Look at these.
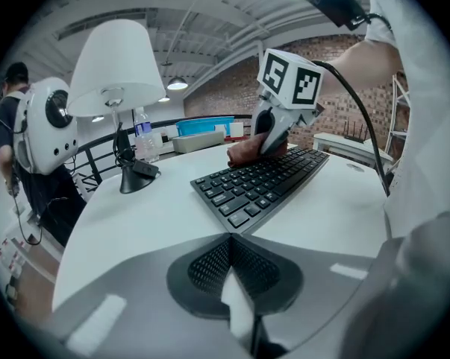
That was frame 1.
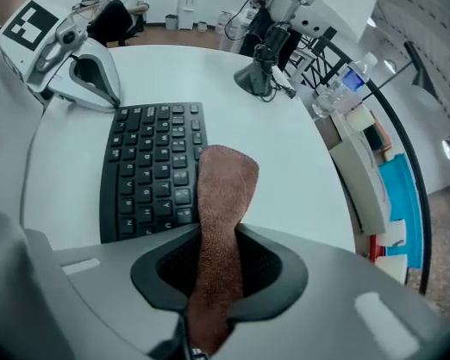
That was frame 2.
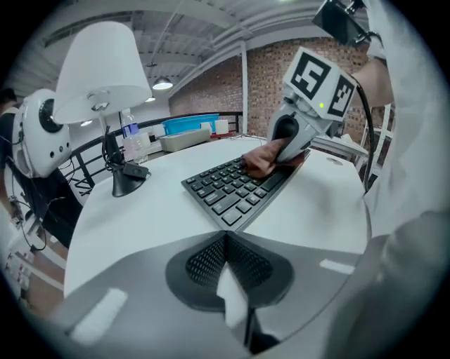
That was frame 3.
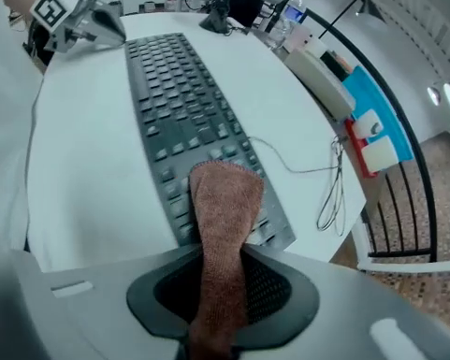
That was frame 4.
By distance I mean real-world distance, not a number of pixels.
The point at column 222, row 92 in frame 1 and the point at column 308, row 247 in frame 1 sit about 150 inches from each other.
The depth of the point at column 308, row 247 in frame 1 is 4 inches.
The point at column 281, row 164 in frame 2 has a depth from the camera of 8 inches.
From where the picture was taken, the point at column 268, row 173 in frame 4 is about 8 inches away.
